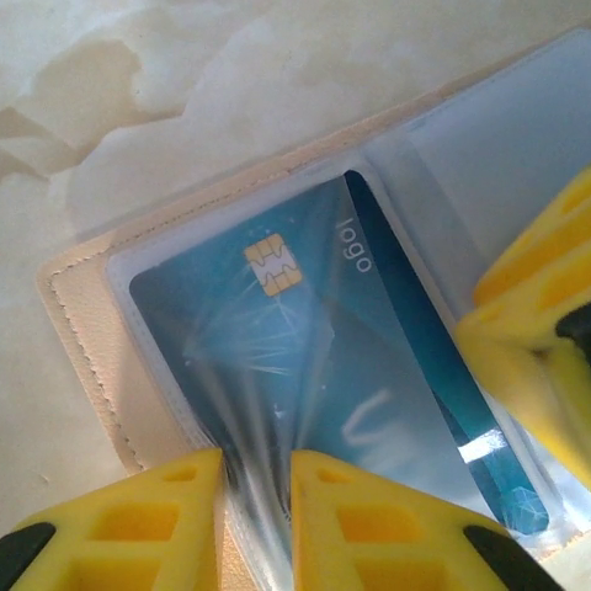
the bright blue credit card horizontal offset from tool tip: right 0.8 cm
the tan folding card holder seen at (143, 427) horizontal offset from tool tip: left 2.4 cm
remaining stroke from the gripper tips to the bright blue credit card: 1.8 cm
